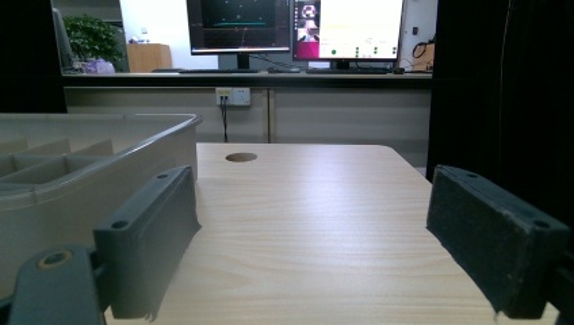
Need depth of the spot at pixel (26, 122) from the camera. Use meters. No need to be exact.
0.37 meters
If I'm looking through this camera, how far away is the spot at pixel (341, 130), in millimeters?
1431 millimeters
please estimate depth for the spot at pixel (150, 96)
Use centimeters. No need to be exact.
143 centimeters
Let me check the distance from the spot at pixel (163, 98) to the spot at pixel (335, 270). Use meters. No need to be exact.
1.44 meters
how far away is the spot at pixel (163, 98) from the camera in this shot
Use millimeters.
1435 millimeters
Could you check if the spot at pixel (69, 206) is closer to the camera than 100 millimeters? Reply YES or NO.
NO
